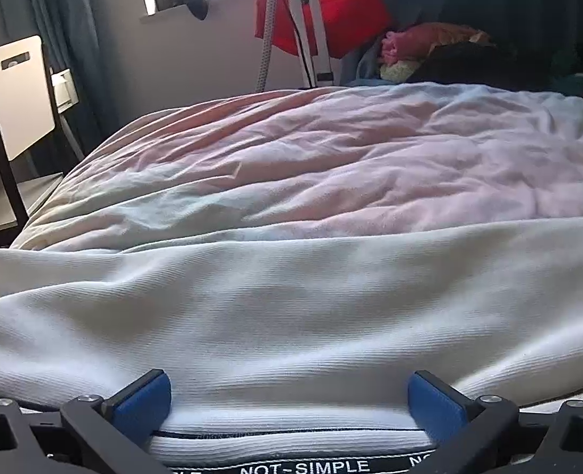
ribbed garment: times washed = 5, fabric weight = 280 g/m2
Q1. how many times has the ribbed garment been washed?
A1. The ribbed garment has been washed 5 times.

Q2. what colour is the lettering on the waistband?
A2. white

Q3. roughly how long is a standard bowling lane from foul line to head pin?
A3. It's 60 feet, or about 18.3 m, from the foul line to the head pin.

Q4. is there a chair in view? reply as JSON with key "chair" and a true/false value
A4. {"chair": true}

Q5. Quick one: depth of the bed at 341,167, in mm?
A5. Close to 342 millimetres.

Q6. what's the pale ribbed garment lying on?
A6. The pale ribbed garment is lying on the bed.

